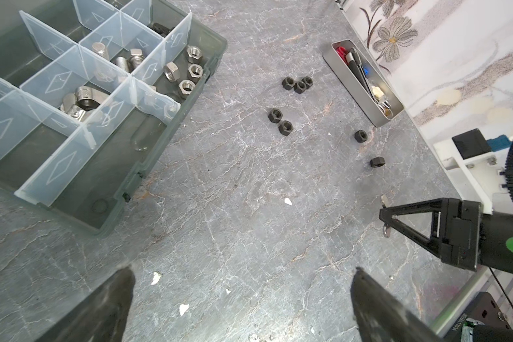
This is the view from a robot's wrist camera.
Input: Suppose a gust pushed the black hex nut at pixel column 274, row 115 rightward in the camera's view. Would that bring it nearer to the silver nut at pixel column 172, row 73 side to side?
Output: No.
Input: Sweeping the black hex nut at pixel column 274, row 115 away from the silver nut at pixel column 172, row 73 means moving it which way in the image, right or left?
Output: Right.
